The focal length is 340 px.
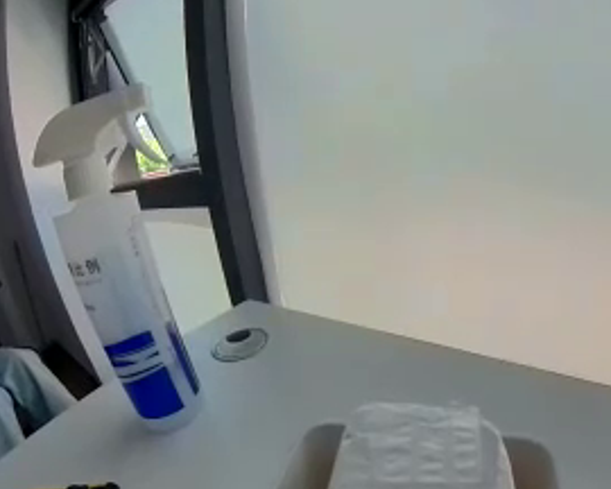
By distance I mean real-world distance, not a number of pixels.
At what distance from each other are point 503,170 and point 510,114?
0.310 feet

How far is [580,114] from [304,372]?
54.1 cm

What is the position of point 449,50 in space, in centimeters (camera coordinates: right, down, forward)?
(21.8, -34.3, 54.7)

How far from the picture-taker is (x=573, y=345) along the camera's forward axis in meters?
0.484

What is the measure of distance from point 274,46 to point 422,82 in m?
0.369

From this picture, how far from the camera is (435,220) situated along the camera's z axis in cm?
63.2

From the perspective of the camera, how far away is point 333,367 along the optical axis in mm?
296

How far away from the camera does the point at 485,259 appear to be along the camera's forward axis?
22.76 inches

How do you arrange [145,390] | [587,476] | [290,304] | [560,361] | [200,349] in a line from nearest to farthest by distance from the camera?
[587,476] < [145,390] < [200,349] < [560,361] < [290,304]

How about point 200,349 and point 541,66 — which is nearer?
point 200,349

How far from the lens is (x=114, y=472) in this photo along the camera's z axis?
220 millimetres

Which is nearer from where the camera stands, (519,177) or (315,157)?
(519,177)

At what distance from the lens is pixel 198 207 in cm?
98.1

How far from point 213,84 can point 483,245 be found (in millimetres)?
678

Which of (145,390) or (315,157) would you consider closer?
(145,390)

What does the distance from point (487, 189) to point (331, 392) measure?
0.467 metres

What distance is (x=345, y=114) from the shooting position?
714 mm

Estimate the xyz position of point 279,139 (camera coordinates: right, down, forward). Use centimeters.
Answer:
(-6.5, -24.5, 85.0)

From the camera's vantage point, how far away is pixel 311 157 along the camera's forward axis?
0.799m

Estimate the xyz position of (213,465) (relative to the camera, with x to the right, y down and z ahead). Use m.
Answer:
(-0.072, 0.144, 0.209)

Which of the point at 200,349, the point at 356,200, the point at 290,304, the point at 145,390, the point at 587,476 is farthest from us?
the point at 290,304

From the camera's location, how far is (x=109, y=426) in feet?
0.905

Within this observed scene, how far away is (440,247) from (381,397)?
45.8 centimetres
